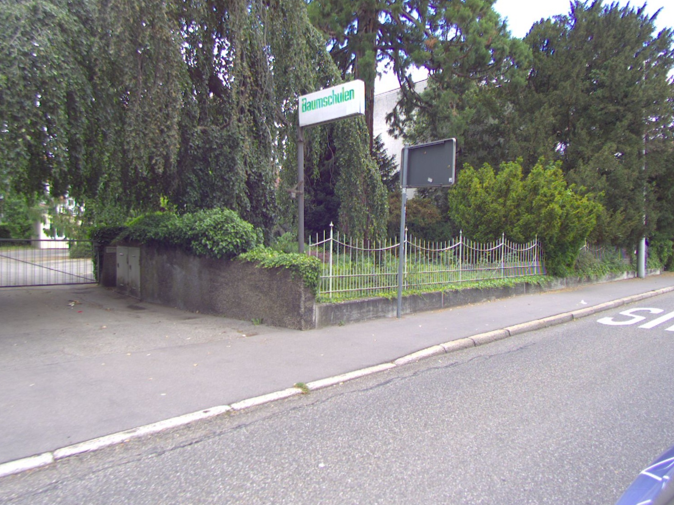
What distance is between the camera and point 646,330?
8830 millimetres

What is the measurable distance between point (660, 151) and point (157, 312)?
23082mm

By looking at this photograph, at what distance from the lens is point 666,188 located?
83.3 ft

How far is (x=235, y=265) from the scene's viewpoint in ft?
26.6

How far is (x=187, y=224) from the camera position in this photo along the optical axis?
28.0 feet

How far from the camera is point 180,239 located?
28.3 feet

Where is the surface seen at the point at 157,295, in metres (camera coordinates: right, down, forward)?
(-3.83, 0.88, 9.36)

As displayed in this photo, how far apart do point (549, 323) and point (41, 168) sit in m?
11.8

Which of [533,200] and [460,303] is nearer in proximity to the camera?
[460,303]

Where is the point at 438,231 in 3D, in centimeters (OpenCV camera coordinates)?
(472, -96, 2203)

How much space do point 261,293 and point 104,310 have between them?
3.04m

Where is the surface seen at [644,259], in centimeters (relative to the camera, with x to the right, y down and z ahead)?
(1369, 32, 2192)

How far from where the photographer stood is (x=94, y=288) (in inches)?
446

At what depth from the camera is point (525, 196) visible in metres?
15.3

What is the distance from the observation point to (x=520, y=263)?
1368 cm

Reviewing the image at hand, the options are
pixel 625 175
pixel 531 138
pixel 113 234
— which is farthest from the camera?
pixel 531 138

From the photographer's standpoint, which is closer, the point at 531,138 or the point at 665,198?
the point at 531,138

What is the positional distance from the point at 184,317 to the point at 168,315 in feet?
1.08

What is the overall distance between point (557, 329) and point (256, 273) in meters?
5.73

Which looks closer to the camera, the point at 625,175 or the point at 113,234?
the point at 113,234

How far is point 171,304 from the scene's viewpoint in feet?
29.9

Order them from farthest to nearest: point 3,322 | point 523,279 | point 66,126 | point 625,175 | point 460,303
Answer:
point 625,175, point 523,279, point 460,303, point 3,322, point 66,126

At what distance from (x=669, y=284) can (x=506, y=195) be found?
7773 mm
